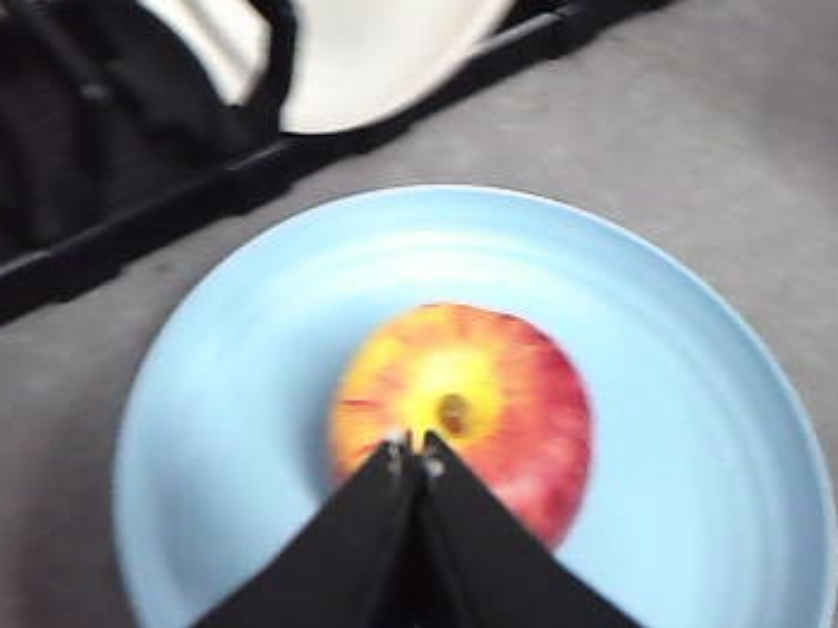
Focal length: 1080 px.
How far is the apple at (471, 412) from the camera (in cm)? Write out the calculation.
True size ≈ 6.2 cm
Edge pixels: (346, 373), (591, 450)
Size in pixels = √((591 − 346)² + (450 − 373)²) = 257 px
Depth = focal length × true size / size in pixels = 1080 × 6.2 / 257 = 26.1 cm
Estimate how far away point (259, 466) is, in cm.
31.7
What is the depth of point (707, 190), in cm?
41.7
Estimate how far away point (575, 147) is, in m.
0.423
